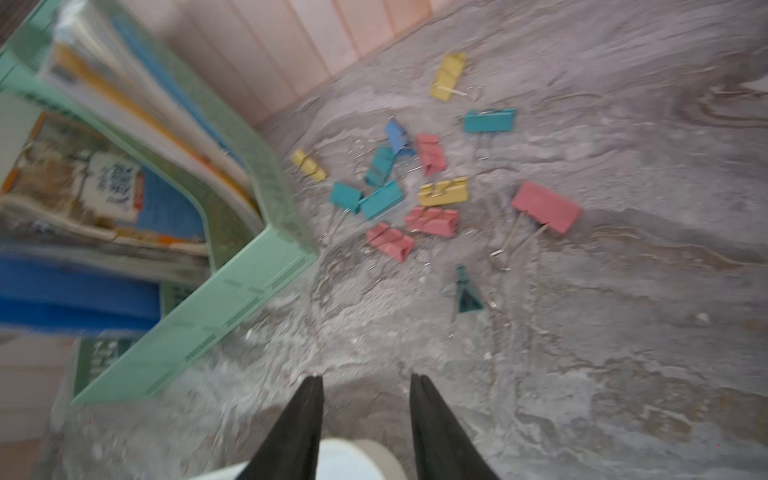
- Give me the side offset to the yellow clip near <444, 192>, measured from the fingertips.
- My estimate is 8.0 cm right.
- Is the pink binder clip near <428, 147> to the gripper's left or to its right?
- Easy: right.
- How far does the TCP still need to travel forward to reach the level of the yellow clip near <444, 192>?
- Approximately 22.0 cm.
- How far from the tips of my gripper is the green organizer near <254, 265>?
- Roughly 24.8 cm.
